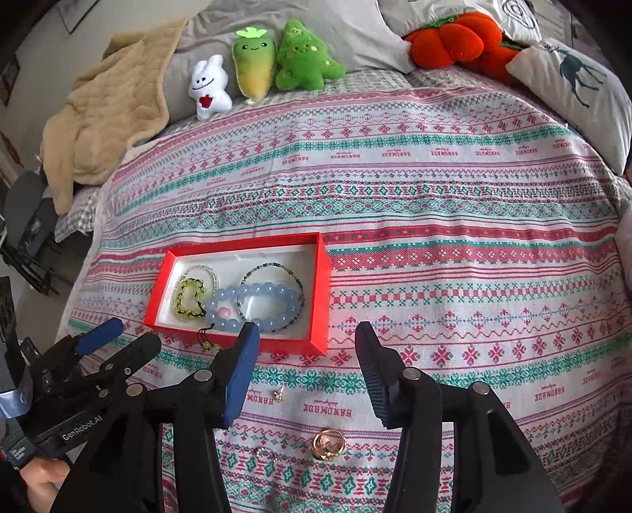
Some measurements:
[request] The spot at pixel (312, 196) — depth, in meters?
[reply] The spot at pixel (312, 196) sits about 0.283 m away.
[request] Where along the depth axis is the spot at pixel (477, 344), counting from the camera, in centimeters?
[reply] Maybe 16.3 cm.
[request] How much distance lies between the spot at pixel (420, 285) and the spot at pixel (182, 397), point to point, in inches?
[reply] Just about 8.0 in.
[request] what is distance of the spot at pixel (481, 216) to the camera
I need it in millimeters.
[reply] It's about 218 mm away.
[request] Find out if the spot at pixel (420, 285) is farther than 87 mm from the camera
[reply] yes
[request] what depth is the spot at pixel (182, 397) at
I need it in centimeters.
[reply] 6.5 cm or so.
